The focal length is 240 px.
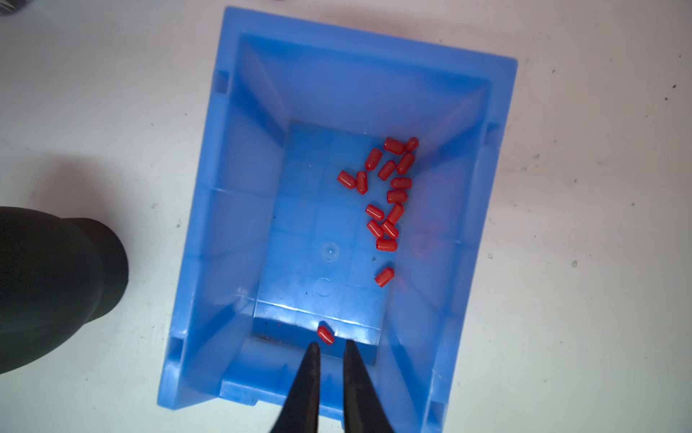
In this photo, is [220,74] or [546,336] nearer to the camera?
[220,74]

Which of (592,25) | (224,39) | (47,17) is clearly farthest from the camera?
(47,17)

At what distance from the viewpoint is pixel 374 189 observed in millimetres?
233

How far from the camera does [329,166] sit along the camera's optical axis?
236 mm

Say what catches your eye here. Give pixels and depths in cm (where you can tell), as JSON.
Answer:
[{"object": "screw protection sleeves", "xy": [390, 195], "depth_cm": 22.7}, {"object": "blue bin", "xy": [243, 187]}]

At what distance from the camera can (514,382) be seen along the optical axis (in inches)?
9.29

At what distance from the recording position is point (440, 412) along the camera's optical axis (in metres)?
0.139

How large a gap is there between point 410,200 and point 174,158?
0.237 metres

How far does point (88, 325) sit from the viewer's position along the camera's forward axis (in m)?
0.253

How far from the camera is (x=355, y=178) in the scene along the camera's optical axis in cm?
23.4

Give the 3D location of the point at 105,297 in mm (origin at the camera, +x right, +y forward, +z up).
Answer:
(-215, 227, -72)

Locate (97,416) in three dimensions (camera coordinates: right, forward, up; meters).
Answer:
(-0.248, 0.253, -0.196)

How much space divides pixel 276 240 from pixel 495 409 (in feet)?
0.870

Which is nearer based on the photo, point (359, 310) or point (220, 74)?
point (220, 74)

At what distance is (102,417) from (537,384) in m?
0.442

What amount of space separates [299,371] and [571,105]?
31.9cm

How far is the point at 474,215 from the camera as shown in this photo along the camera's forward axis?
132 millimetres

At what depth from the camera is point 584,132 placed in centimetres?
23.1
